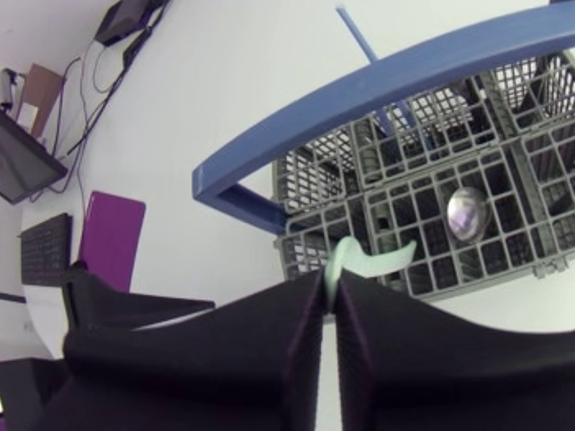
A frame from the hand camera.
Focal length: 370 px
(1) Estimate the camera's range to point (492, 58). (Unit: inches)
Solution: 4.0 in
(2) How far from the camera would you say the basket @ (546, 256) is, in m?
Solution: 0.158 m
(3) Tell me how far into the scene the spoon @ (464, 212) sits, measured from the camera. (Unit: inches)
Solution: 6.6 in
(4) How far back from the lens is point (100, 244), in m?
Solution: 0.664 m
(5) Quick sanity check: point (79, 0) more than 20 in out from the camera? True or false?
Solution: true
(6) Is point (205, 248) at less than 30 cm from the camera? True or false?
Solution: false
